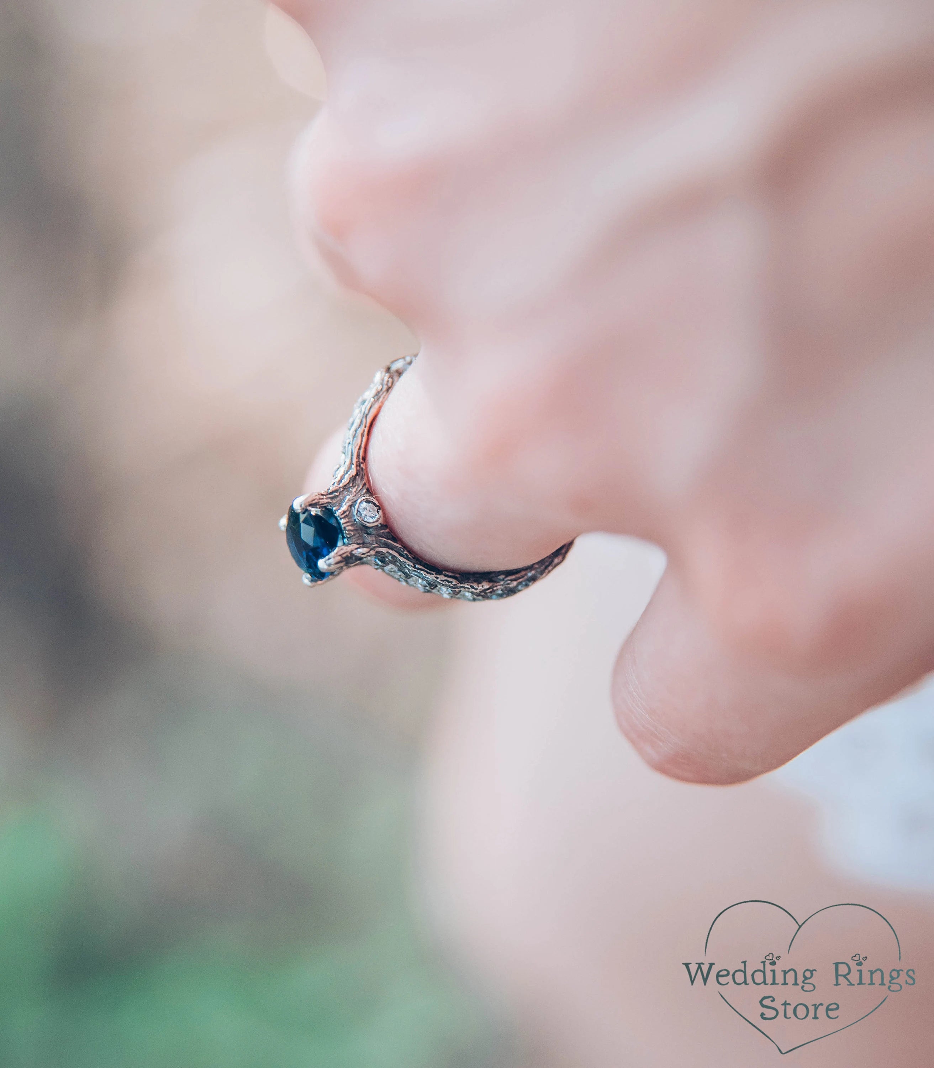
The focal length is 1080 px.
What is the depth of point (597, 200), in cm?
6.2
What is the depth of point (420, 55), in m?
0.06
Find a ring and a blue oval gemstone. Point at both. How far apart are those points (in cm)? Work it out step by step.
Ring: at (366, 531), depth ≈ 8.0 cm
Blue oval gemstone: at (313, 538), depth ≈ 8.2 cm
Gap across the image ≈ 0.4 cm
Depth gap = 8.2 - 8.0 = 0.2 cm
Total distance = sqrt(gap across the image^2 + depth gap^2) = sqrt(0.4^2 + 0.2^2) = 0.4 cm
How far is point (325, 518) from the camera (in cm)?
8.1
